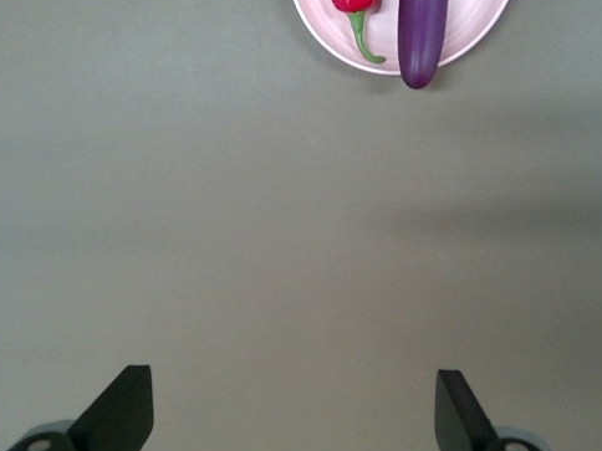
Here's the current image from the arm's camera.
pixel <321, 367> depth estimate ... 55.9 cm
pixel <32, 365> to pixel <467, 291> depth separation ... 12.3 cm
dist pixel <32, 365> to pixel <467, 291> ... 54.0 cm
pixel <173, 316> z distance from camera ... 57.0 cm
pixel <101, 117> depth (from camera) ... 51.3 cm
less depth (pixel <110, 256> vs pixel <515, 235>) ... pixel <515, 235>
